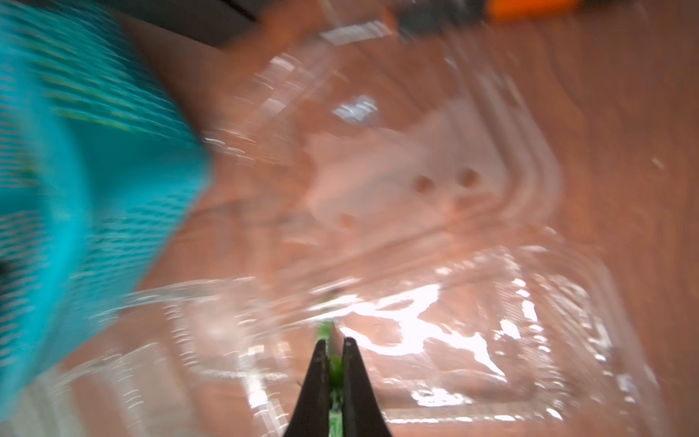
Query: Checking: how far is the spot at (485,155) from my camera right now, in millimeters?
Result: 129 mm, roughly.
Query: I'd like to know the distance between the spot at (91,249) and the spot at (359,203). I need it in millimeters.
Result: Close to 152 mm.
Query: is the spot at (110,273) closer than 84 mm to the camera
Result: No
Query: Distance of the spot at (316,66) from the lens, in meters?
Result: Looks like 0.154 m.
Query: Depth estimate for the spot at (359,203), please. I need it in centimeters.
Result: Roughly 16.0 cm from the viewpoint.
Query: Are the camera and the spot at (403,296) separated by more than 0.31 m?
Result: No
